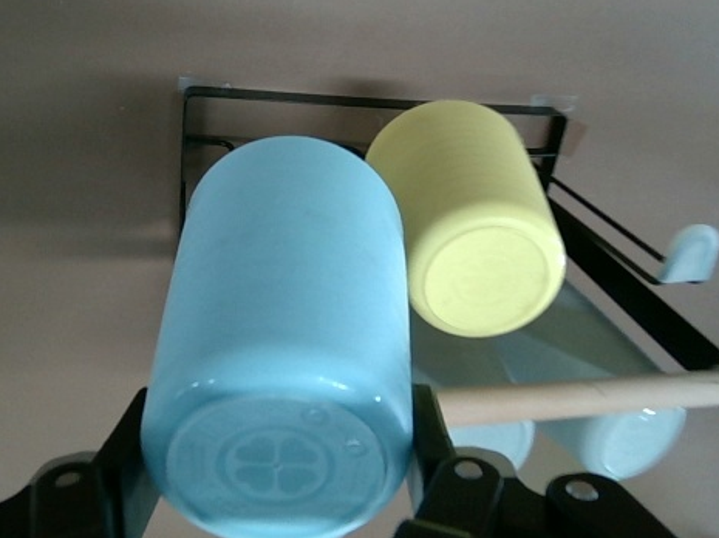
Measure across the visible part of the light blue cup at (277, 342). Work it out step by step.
True span ≈ 5.7 cm
Edge pixels: (158, 342), (408, 342)
Span in pixels = 408 - 158 = 250 px
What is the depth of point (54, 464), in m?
0.116
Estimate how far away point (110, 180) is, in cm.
33.1
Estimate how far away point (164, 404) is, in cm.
11.9
